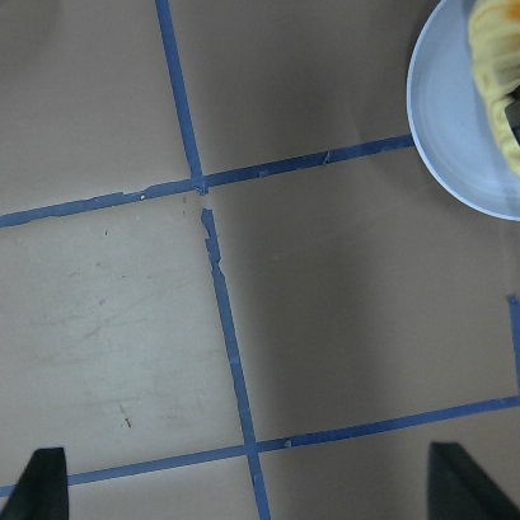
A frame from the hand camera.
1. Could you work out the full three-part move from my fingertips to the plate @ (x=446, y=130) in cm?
18.3 centimetres to the right, 11.5 centimetres up and 32.3 centimetres forward to get there.
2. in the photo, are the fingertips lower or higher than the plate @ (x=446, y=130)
In the photo, the fingertips appear lower than the plate @ (x=446, y=130).
